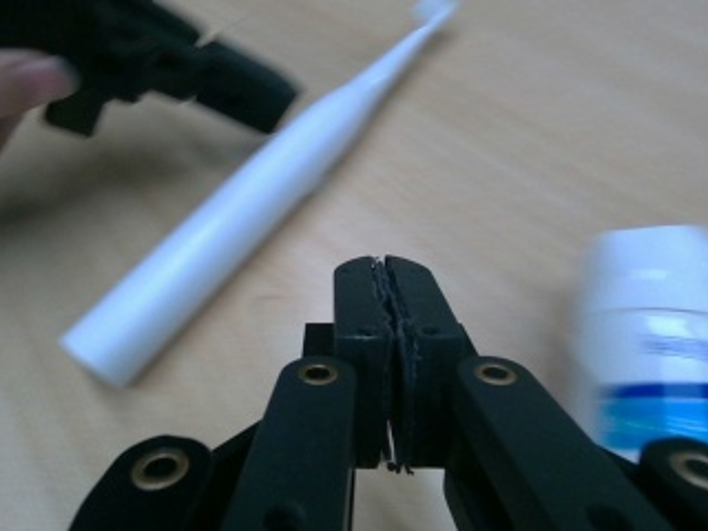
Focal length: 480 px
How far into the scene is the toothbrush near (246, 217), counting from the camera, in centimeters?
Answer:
16.6 cm
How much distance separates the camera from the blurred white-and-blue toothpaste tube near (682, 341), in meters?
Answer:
0.108 m
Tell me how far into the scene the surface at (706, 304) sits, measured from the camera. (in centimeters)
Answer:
11.0 cm
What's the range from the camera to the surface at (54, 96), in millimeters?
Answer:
142 mm
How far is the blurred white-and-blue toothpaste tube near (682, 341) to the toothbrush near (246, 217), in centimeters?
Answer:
12.9 cm
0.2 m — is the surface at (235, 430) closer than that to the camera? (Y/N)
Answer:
Y
